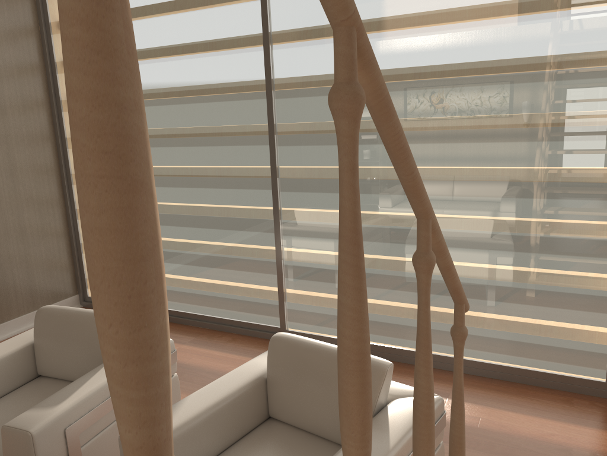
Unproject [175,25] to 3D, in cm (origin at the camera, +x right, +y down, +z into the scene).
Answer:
(-95, -149, 387)

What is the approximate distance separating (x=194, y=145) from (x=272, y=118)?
743mm

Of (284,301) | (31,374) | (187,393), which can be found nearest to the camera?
(31,374)

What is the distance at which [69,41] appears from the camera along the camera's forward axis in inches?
12.8

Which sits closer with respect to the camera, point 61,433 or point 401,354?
point 61,433

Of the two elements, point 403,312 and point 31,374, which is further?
point 403,312

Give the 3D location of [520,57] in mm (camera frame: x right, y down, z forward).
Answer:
(1182, -930, 2868)

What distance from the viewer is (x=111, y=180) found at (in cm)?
34

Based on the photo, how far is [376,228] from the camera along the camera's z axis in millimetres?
3459

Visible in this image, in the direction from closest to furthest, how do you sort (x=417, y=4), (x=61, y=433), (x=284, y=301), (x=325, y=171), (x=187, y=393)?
(x=61, y=433) → (x=417, y=4) → (x=187, y=393) → (x=325, y=171) → (x=284, y=301)

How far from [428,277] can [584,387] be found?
250 cm

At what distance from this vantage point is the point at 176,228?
4.27 metres

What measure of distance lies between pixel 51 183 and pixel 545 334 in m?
4.10

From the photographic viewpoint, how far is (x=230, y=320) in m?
4.22

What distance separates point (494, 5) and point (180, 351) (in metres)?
3.08

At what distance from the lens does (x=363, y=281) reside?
76 centimetres

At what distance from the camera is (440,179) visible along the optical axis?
320 centimetres

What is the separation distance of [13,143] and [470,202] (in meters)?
3.62

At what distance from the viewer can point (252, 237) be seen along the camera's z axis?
156 inches

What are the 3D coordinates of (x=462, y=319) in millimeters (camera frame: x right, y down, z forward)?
(471, 270, 1562)

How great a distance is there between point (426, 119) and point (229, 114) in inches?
57.1

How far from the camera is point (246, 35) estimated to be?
3.62 m

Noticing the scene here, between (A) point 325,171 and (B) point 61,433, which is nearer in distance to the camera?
(B) point 61,433
